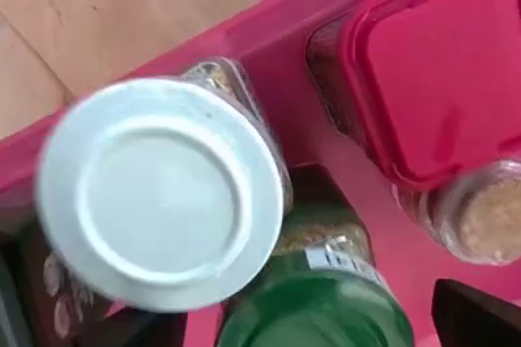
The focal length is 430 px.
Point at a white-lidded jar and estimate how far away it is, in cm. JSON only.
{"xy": [161, 197], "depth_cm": 7.7}
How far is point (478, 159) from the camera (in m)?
0.106
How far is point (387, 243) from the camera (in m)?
0.203
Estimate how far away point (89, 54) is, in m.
0.167
